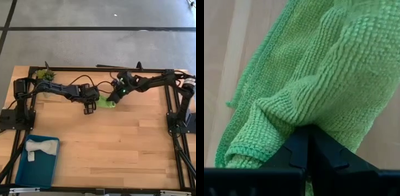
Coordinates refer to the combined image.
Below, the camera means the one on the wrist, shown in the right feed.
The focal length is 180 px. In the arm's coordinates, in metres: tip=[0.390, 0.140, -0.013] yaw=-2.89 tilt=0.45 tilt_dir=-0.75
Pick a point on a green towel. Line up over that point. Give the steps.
Green towel: at (345, 72)
Spot straight below the gripper: (307, 133)
Offset right in the image ≈ 0.021 m
Offset up in the image ≈ 0.031 m
Image right, in the arm's axes = (cos(yaw), sin(yaw)) = (cos(-2.89), sin(-2.89)) = (-0.969, -0.249)
Image up, in the arm's axes = (-sin(yaw), cos(yaw)) = (0.249, -0.969)
Move = offset right × image right + offset up × image up = 0.021 × (-0.969, -0.249) + 0.031 × (0.249, -0.969) = (-0.013, -0.035) m
Goal = tip + move = (0.390, 0.140) + (-0.013, -0.035) = (0.377, 0.105) m
Length of the move = √((-0.013)² + (-0.035)²) = 0.037 m
Lined up already (within 0.02 m)? 0.037 ≥ 0.02, so no
